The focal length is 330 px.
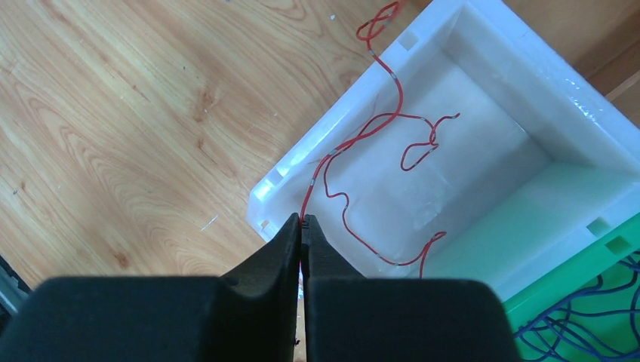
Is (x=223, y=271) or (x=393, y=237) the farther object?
(x=223, y=271)

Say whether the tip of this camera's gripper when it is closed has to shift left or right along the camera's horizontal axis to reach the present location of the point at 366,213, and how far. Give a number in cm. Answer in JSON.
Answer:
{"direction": "right", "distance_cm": 4.2}

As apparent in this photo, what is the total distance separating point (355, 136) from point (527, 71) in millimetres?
111

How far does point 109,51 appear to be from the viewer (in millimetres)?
272

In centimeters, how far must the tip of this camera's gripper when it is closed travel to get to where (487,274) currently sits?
9.2

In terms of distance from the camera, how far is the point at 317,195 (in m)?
0.241

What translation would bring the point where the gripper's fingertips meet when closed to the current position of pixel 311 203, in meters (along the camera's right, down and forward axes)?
(0.002, -0.001, 0.094)

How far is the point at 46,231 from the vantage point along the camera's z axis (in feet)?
1.056

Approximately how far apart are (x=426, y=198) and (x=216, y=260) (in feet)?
0.584

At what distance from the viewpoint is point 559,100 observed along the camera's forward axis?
5.20 inches

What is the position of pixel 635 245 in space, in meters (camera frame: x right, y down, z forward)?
(0.128, 0.027, 0.129)

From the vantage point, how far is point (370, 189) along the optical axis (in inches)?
9.09

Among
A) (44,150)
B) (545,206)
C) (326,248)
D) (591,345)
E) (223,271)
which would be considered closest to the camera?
(326,248)

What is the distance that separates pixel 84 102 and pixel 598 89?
373 millimetres

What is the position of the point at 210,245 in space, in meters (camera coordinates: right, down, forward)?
(-0.090, 0.056, 0.275)

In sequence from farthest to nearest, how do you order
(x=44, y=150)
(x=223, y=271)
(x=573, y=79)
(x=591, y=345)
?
(x=44, y=150)
(x=223, y=271)
(x=591, y=345)
(x=573, y=79)

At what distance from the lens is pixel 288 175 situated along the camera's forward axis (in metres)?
0.164

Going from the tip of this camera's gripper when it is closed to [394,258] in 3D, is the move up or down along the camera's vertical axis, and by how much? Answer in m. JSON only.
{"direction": "down", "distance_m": 0.038}

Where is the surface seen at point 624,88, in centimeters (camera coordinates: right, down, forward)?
(14.2, -4.2, 14.9)

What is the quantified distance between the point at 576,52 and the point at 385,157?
0.408ft

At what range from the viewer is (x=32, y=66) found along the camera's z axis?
0.295 m

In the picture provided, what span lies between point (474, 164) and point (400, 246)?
0.247ft

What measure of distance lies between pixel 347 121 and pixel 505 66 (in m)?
0.076

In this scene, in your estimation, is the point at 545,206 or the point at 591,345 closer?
the point at 545,206

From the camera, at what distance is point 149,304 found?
0.103 feet

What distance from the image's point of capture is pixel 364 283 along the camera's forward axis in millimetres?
33

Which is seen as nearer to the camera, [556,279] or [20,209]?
[556,279]
